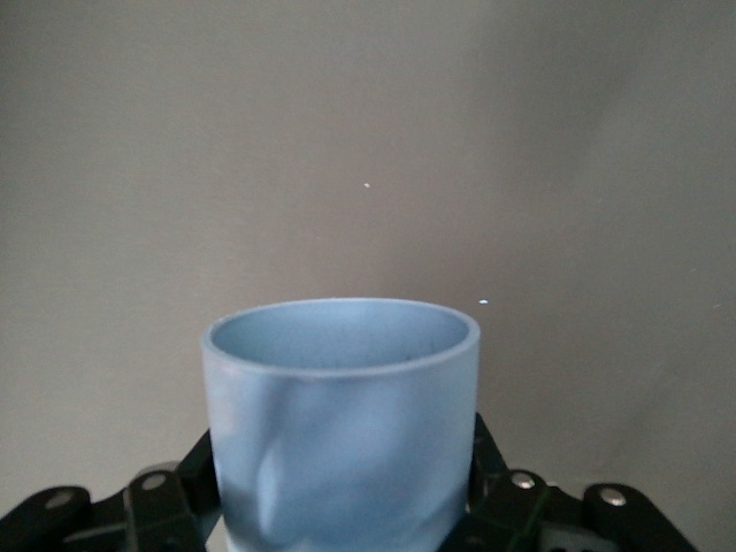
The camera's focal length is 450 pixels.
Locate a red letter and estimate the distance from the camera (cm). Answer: I can't see the red letter here.
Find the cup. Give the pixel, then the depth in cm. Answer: x=342, y=426, 10 centimetres
